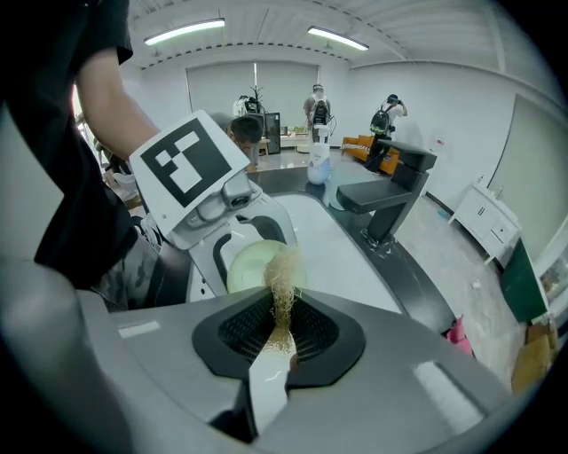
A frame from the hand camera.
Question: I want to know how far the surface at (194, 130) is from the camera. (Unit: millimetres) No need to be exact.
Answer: 77 mm

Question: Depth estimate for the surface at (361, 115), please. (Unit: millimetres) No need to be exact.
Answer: 2893 mm

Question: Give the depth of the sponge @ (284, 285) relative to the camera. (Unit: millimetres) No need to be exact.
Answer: 91 mm

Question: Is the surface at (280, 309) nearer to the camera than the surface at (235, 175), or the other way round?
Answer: The surface at (280, 309)

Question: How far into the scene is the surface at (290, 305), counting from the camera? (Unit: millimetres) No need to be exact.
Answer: 87 mm

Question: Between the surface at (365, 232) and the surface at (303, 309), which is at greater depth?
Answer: The surface at (365, 232)

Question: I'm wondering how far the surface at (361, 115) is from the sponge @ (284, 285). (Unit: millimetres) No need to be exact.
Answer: 4644 mm

